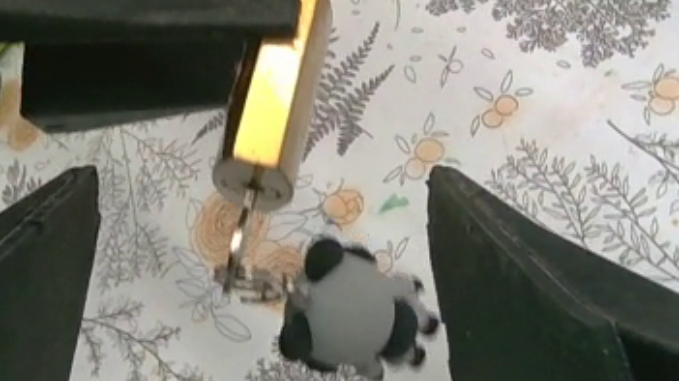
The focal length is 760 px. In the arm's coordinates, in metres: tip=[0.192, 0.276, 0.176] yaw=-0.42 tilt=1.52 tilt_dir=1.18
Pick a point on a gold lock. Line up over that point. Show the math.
Gold lock: pixel (256, 167)
Where the gripper would land: (260, 185)
Gap right in the picture ≈ 0.004 m
Gap up in the picture ≈ -0.002 m
Picture right, in the arm's axes = (cos(yaw), sin(yaw)) = (cos(-0.42), sin(-0.42)) = (0.913, -0.408)
Picture up, in the arm's axes = (-sin(yaw), cos(yaw)) = (0.408, 0.913)
Move = gap right · picture right + gap up · picture up = 0.004 · (0.913, -0.408) + (-0.002) · (0.408, 0.913) = (0.003, -0.003) m
New position = tip + move = (0.192, 0.276) + (0.003, -0.003) = (0.195, 0.273) m
Distance to move = √(0.003² + (-0.003)²) = 0.004 m
Lined up already (within 0.02 m)? 0.004 < 0.02, so yes
